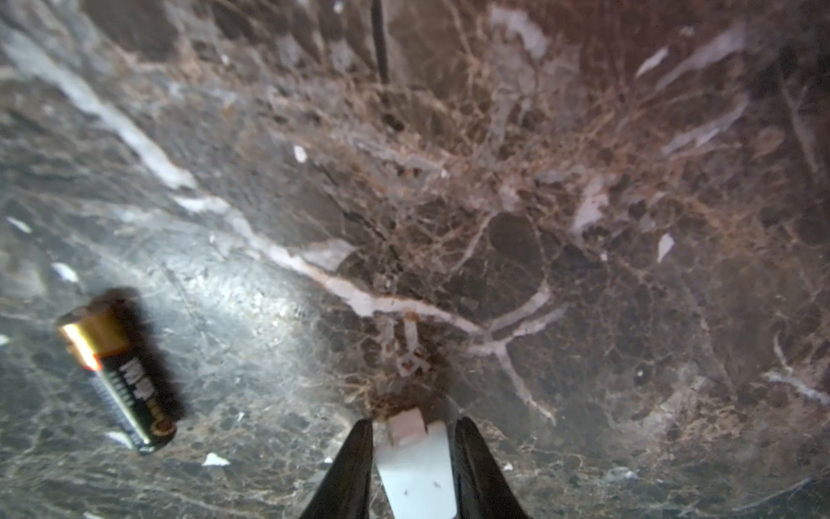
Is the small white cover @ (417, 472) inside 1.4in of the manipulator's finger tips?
Yep.
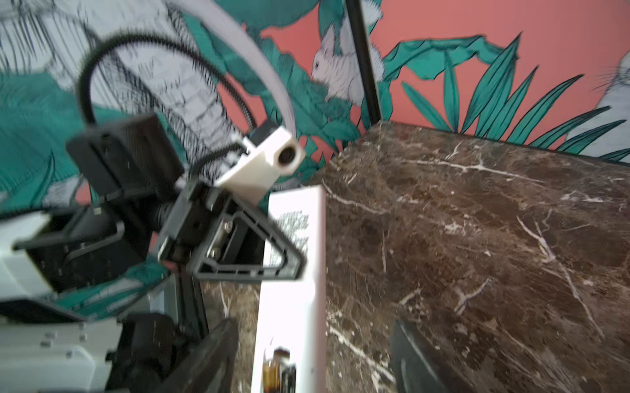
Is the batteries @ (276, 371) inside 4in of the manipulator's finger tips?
Yep.
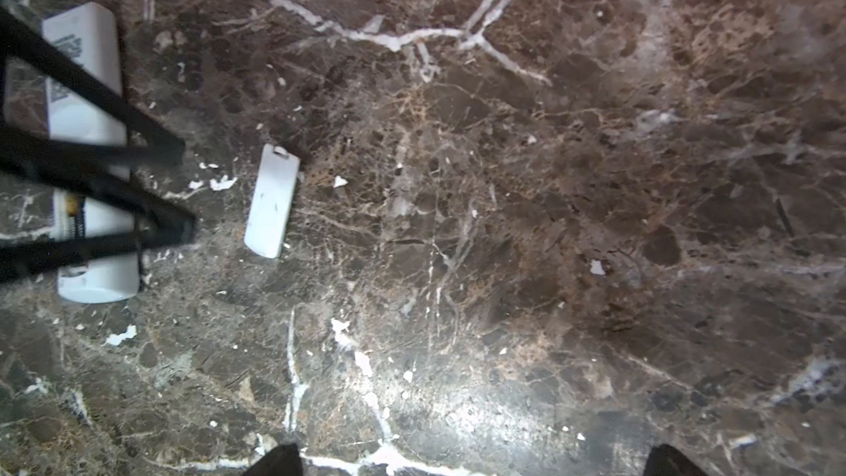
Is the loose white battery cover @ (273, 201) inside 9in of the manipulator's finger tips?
Yep.
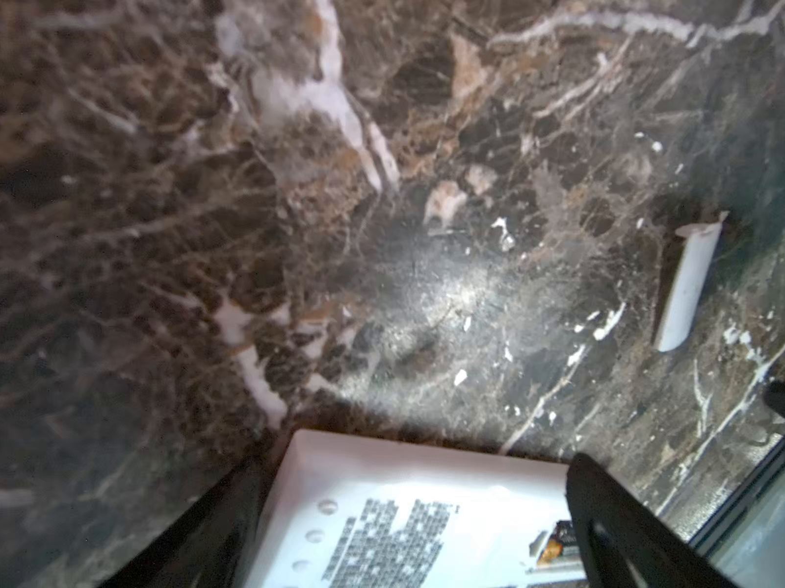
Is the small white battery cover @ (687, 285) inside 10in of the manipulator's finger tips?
Yep.
